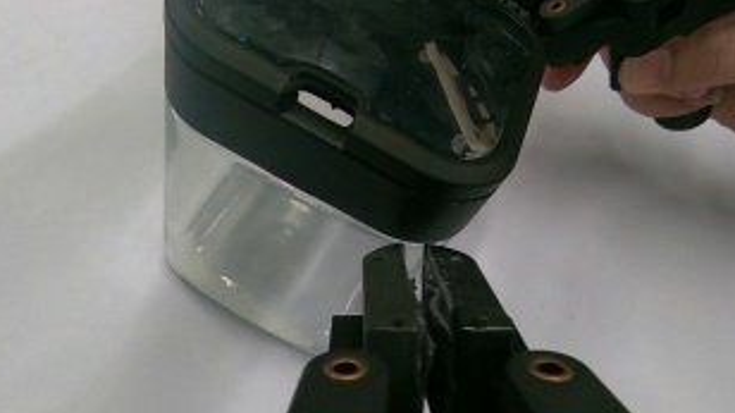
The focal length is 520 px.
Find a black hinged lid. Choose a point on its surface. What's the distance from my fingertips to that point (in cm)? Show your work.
Where the fingertips would meet: at (409, 291), depth: about 11.2 cm
Black hinged lid: at (421, 60), depth: about 10.5 cm
Ahead = object depth - fingertip depth = 10.5 - 11.2 = -0.7 cm
Right of the fingertips: about 0.2 cm
Down from the fingertips: about -4.7 cm
Total distance = sqrt(ahead^2 + right^2 + down^2) = sqrt((-0.7)^2 + 0.2^2 + (-4.7)^2) = 4.8 cm
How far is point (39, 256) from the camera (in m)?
0.149
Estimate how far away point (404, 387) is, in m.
0.079
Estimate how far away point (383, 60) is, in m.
0.101
